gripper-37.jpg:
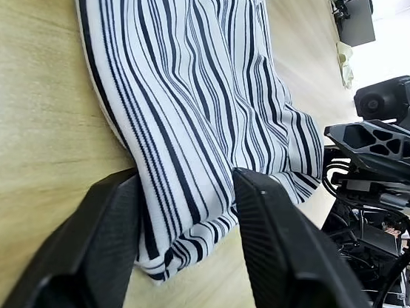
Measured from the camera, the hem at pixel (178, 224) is 9.0cm away.
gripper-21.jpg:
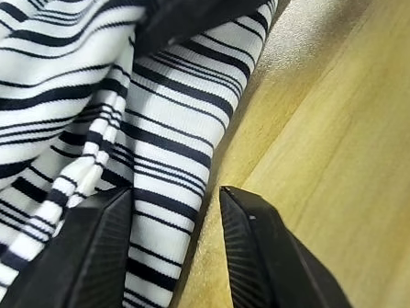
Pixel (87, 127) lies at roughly 8.9cm from the camera.
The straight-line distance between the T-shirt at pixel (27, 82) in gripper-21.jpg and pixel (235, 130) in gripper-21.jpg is 7.8cm.
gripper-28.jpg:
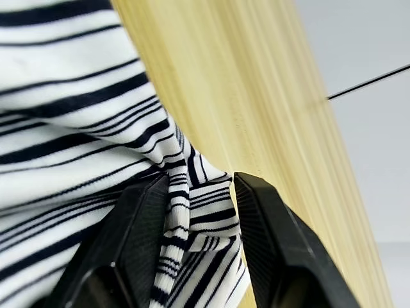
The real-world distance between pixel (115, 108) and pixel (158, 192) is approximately 3.6cm.
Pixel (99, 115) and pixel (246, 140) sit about 13.0cm from each other.
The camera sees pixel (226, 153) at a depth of 14.3cm.
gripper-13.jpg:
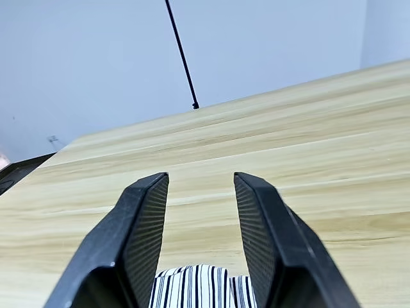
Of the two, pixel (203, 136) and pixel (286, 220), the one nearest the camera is pixel (286, 220).
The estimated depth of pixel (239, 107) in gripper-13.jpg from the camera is 72.5cm.
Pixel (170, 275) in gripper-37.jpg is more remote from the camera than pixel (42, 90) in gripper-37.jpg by 2.3cm.
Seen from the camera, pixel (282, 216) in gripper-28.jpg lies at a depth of 6.1cm.
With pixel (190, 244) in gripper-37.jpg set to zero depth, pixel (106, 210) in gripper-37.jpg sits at -4.0cm.
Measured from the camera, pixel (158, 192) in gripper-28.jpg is 7.9cm away.
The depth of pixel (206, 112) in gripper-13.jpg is 78.2cm.
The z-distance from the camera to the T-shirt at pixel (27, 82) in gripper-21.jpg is 8.1cm.
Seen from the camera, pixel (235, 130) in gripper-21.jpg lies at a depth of 12.2cm.
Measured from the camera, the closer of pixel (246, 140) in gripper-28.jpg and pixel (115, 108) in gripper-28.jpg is pixel (115, 108) in gripper-28.jpg.
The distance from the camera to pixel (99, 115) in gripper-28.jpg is 7.0cm.
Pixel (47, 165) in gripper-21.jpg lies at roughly 8.5cm from the camera.
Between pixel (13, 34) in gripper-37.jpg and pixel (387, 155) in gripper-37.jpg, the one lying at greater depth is pixel (387, 155) in gripper-37.jpg.
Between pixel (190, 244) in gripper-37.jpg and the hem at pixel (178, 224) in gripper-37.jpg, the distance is 2.1cm.
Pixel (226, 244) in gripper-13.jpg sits 28.3cm from the camera.
